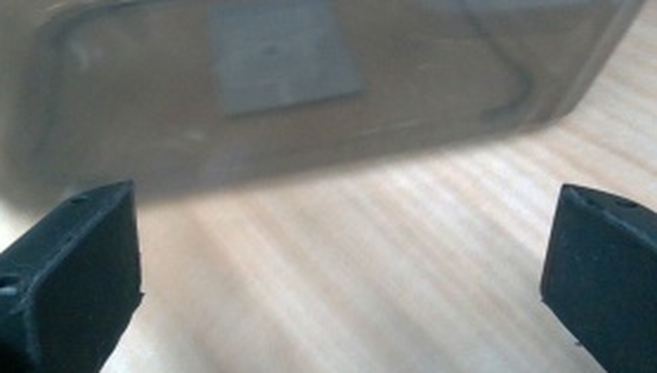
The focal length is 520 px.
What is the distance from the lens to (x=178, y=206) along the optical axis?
5.98 inches

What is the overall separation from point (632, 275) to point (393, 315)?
0.07 metres

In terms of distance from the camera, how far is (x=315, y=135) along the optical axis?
0.534 ft

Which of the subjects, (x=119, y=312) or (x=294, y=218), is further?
(x=294, y=218)

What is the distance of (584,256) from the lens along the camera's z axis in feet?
0.27

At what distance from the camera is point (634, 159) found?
164 mm

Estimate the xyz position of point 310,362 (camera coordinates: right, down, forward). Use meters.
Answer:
(-0.004, 0.042, 0.123)

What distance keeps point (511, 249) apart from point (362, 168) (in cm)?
4.9

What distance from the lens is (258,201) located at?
0.15 meters

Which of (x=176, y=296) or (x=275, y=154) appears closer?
(x=176, y=296)

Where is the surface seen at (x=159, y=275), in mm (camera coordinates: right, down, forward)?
(-46, 24, 137)

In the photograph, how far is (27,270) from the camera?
0.203 feet

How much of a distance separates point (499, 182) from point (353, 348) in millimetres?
69

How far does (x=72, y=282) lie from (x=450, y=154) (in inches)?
4.90

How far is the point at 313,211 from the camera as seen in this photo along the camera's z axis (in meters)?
0.15

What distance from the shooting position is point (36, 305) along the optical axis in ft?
0.20

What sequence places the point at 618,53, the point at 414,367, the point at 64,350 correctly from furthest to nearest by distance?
1. the point at 618,53
2. the point at 414,367
3. the point at 64,350

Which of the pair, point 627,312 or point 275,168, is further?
point 275,168

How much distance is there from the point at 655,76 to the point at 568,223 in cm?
13.8

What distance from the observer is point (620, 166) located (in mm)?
163

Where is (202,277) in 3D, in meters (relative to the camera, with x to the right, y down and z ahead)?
(-0.034, 0.025, 0.137)

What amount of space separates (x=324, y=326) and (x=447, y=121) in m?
0.08

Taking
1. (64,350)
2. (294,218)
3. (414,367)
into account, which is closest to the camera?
(64,350)
